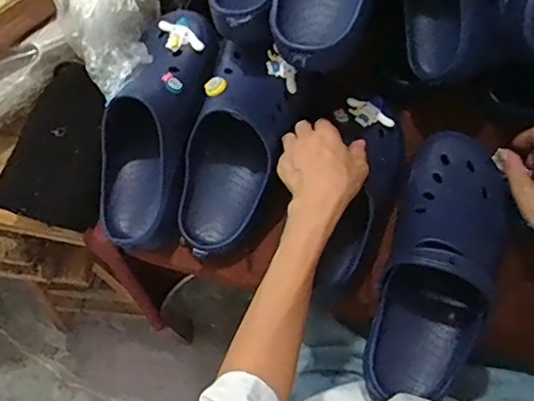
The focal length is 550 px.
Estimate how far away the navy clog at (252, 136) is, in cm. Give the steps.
Endpoints: (265, 54), (194, 255)
Actual size: about 23.7 cm
Size in the image = sqrt((265 - 194)^2 + (255 - 54)^2) = 213 px
Depth = focal length * actual size / size in the image = 550 * 23.7 / 213 = 61.2 cm
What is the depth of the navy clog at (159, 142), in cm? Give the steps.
Endpoints: (177, 10), (124, 249)
Actual size: about 27.3 cm
Size in the image = sqrt((177 - 124)^2 + (249 - 10)^2) = 245 px
Depth = focal length * actual size / size in the image = 550 * 27.3 / 245 = 61.3 cm
